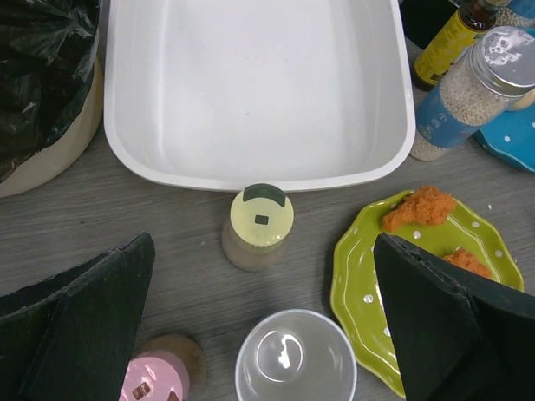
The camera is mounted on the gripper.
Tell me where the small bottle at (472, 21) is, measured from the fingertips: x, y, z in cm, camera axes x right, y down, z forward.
18.8, -18.1, 20.2
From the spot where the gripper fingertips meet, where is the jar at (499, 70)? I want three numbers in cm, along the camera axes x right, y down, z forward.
17.3, -11.2, 13.3
